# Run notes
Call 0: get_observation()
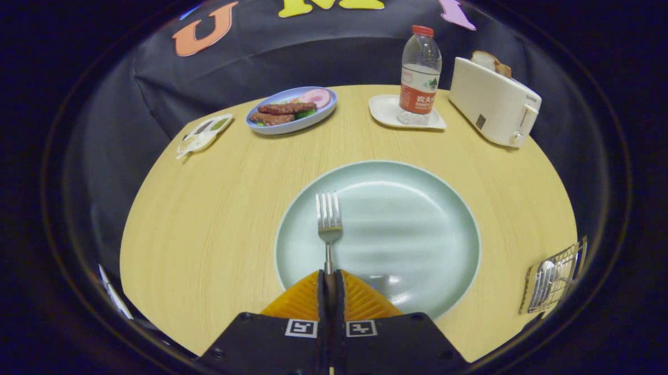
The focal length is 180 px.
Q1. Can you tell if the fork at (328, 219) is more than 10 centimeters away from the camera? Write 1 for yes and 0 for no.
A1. 1

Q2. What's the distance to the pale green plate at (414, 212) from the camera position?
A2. Maybe 19.4 centimeters.

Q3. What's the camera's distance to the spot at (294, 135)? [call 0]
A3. The camera is 32.8 centimeters from the spot at (294, 135).

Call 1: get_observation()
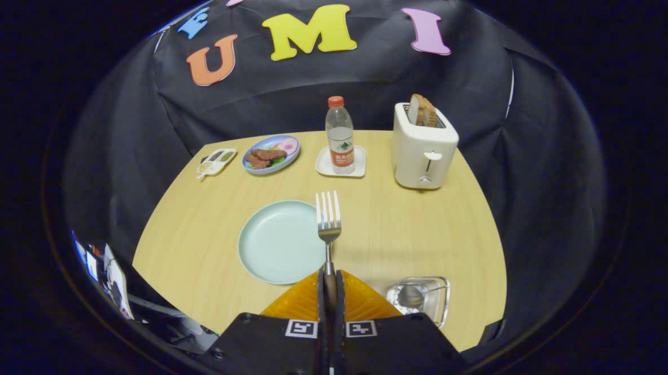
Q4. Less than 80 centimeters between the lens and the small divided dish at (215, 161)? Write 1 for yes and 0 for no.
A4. 1

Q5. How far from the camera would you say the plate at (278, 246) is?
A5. Around 35.7 centimeters.

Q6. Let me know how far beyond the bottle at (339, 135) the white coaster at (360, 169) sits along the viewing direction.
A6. By about 10.9 centimeters.

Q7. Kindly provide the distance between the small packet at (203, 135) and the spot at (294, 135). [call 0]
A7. My estimate is 27.2 centimeters.

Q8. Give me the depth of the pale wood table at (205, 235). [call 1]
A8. About 39.0 centimeters.

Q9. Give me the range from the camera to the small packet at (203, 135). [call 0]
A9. Roughly 36.6 centimeters from the viewpoint.

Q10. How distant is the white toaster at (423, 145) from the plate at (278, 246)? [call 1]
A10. My estimate is 38.3 centimeters.

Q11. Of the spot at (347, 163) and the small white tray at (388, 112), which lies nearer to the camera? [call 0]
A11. Should be the spot at (347, 163).

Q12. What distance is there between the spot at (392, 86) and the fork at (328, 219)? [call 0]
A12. I'd say 50.2 centimeters.

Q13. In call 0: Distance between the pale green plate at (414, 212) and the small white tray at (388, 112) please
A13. I get 25.8 centimeters.

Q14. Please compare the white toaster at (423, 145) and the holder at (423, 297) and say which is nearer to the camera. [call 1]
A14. The closer one is the holder.

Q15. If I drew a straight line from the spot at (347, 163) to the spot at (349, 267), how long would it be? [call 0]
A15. Approximately 16.8 centimeters.

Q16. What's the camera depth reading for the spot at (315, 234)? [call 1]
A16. Maybe 36.9 centimeters.

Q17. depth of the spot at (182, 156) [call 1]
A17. About 86.8 centimeters from the camera.

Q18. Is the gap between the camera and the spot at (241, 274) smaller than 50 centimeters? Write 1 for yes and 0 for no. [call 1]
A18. 1

